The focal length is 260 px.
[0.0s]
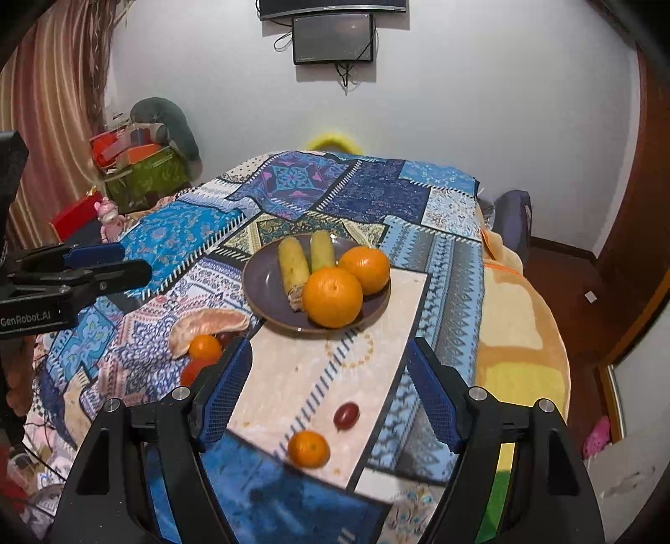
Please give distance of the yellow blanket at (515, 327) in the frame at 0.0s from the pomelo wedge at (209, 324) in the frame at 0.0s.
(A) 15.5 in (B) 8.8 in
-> A
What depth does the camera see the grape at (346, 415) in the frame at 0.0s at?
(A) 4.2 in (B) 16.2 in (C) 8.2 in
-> C
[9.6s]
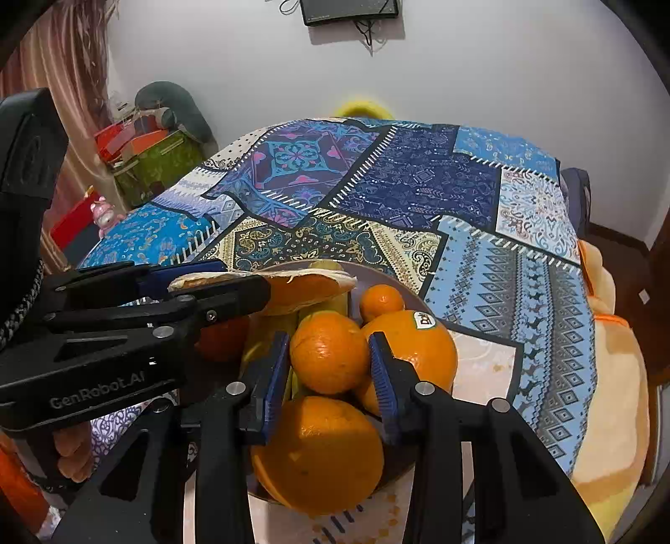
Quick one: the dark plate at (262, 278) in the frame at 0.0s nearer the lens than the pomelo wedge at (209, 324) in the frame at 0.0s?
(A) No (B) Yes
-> A
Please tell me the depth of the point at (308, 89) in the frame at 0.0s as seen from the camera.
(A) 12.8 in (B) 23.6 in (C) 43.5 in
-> C
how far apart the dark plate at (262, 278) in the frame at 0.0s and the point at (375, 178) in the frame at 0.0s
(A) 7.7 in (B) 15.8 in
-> B
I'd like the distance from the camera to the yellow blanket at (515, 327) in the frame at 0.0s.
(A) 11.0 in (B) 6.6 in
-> A
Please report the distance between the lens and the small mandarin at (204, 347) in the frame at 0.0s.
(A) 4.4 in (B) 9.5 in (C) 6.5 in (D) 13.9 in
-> B
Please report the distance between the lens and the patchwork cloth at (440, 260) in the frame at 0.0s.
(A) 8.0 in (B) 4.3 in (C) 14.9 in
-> C
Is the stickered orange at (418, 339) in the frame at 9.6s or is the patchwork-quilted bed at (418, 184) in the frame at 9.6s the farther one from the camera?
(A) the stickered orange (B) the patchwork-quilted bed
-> B
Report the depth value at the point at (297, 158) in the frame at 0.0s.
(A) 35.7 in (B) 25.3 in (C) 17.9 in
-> B
